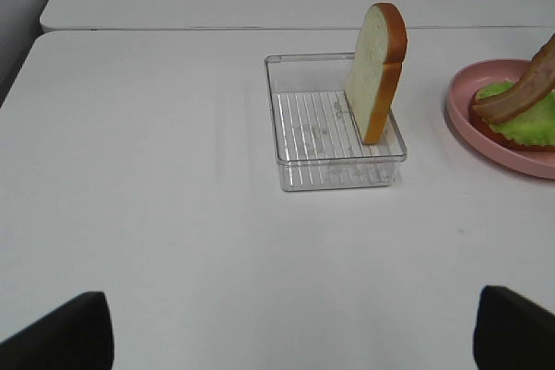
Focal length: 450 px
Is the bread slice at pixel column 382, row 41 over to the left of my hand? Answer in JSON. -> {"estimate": false}
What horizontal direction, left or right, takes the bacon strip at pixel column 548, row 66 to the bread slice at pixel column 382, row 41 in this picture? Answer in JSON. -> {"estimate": "left"}
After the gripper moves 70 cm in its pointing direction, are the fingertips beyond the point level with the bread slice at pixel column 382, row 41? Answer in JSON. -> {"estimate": true}
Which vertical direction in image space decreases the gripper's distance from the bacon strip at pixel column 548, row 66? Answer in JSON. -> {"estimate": "up"}
